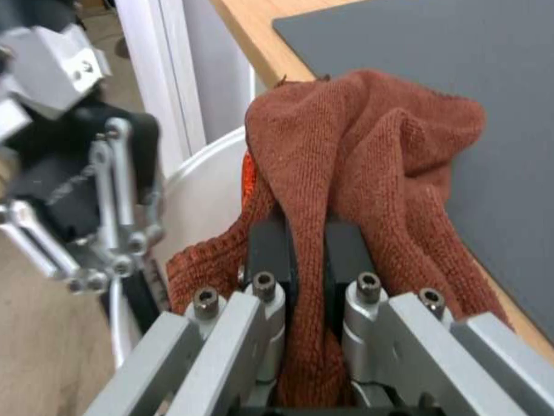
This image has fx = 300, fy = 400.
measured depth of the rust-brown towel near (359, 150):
0.141 m
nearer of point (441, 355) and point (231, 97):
point (441, 355)
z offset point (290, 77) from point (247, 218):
0.116 m
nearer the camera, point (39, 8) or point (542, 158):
point (39, 8)
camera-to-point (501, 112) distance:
0.209 m
